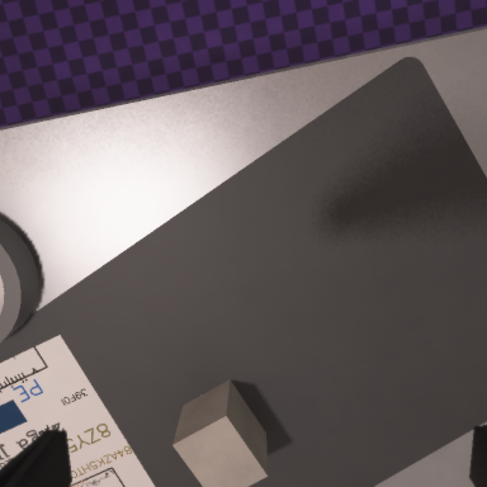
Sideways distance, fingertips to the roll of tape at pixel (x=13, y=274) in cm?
16 cm left.
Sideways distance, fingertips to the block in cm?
3 cm left.
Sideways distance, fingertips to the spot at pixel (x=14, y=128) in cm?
16 cm left.
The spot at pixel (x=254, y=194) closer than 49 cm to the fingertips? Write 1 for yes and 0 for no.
1
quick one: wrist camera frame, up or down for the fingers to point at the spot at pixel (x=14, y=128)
Up.
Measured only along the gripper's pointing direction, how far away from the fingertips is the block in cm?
16 cm.
